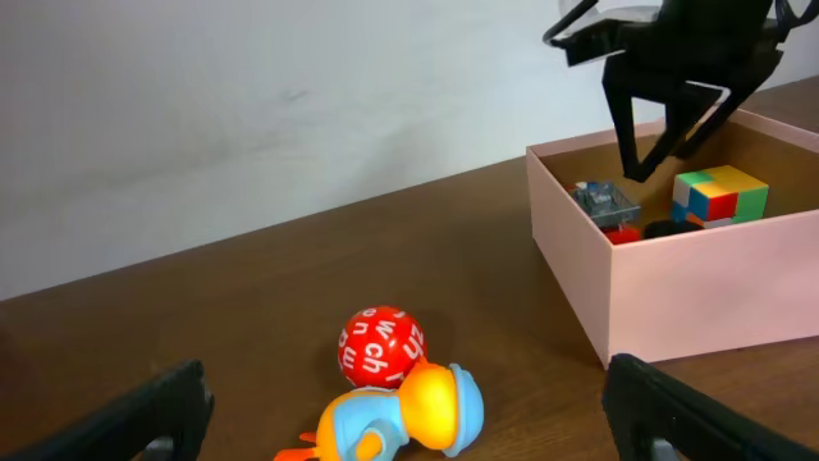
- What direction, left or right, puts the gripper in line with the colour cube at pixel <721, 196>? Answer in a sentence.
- Relative to the end effector, the colour cube at pixel <721, 196> falls on the right.
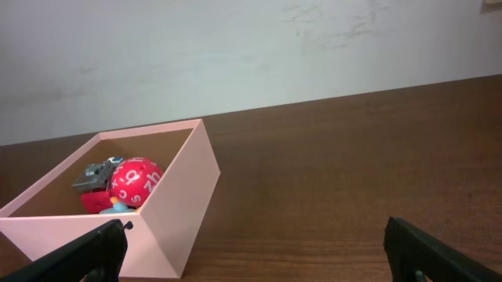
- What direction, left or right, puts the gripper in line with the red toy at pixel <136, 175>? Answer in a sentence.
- Relative to the end effector, the red toy at pixel <136, 175> falls on the left.
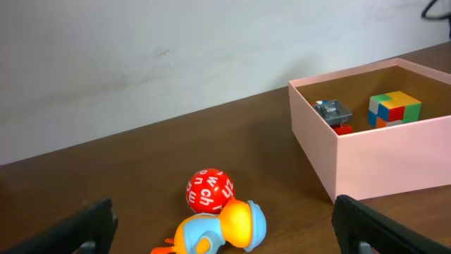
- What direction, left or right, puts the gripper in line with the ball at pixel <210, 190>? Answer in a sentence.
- Relative to the end effector, the ball at pixel <210, 190> falls on the left.
